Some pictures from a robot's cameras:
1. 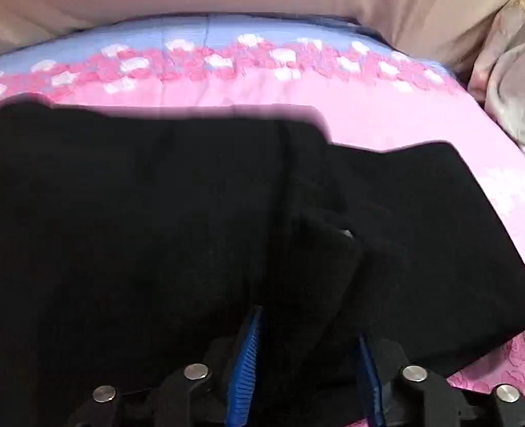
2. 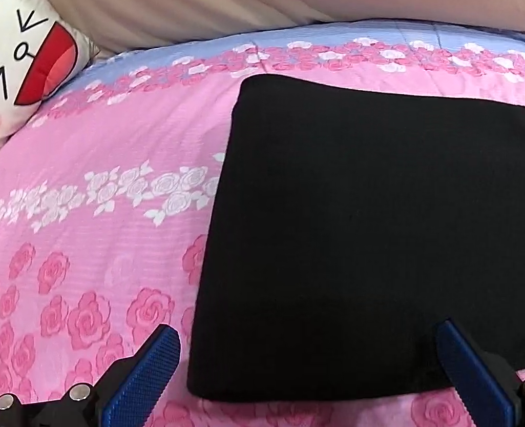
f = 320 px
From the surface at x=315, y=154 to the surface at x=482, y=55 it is 44 cm.
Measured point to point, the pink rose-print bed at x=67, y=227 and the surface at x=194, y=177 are 12 cm apart.
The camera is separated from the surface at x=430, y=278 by 11 cm.
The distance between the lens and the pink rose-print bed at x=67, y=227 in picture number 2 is 24 cm.
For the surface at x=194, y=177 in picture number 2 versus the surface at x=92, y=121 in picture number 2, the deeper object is the surface at x=92, y=121 in picture number 2.
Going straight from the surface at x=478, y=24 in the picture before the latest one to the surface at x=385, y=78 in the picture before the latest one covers 30 cm.
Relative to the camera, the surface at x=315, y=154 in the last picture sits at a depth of 16 cm.
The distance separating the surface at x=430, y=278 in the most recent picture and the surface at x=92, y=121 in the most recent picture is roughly 44 cm.
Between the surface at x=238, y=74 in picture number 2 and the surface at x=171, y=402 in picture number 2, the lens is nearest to the surface at x=171, y=402 in picture number 2.
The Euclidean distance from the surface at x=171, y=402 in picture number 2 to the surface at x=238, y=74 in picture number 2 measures 37 cm.
